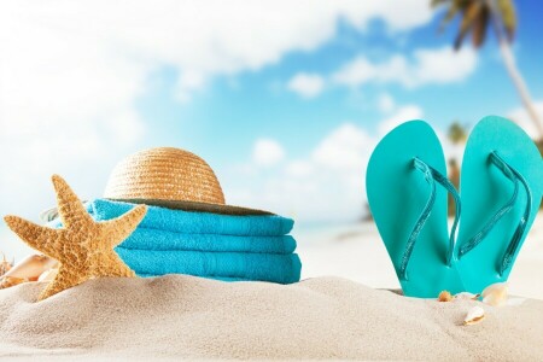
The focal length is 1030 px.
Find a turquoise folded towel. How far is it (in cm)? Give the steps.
Pixel: (196, 221)
Edge pixels: (87, 209), (290, 231)
Span in the image = sqrt((290 - 87)^2 + (231 - 209)^2) = 204 px
True span: about 26.9 cm
Depth = focal length * true span / span in the image = 1030 * 26.9 / 204 = 135.8 cm
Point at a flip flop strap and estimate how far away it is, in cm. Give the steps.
Pixel: (502, 212)
Edge pixels: (497, 270), (514, 168)
Span in the image = sqrt((514 - 497)^2 + (270 - 168)^2) = 103 px
True span: about 15.2 cm
Depth = focal length * true span / span in the image = 1030 * 15.2 / 103 = 152.0 cm
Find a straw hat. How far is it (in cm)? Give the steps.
Pixel: (167, 184)
Edge pixels: (44, 212), (270, 212)
Span in the image = 270 - 44 = 226 px
True span: about 32.5 cm
Depth = focal length * true span / span in the image = 1030 * 32.5 / 226 = 148.1 cm
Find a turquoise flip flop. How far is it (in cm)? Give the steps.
Pixel: (414, 209)
Edge pixels: (400, 126), (430, 297)
Span in the image = sqrt((430 - 400)^2 + (297 - 126)^2) = 174 px
True span: about 24.8 cm
Depth = focal length * true span / span in the image = 1030 * 24.8 / 174 = 146.8 cm
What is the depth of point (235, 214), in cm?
142.2
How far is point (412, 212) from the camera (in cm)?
146.0
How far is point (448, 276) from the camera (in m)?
1.451
